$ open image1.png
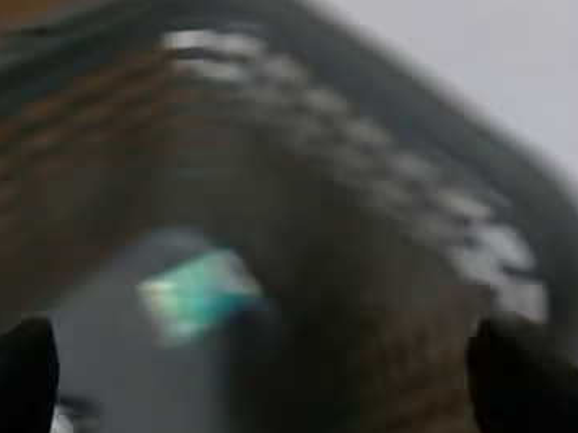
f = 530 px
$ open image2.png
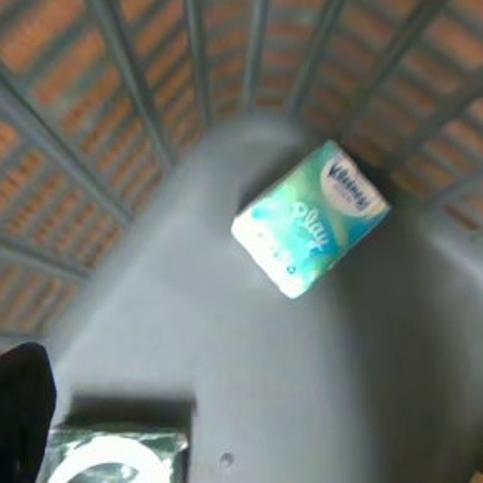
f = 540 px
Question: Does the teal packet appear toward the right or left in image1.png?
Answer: Left.

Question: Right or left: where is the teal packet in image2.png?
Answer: Right.

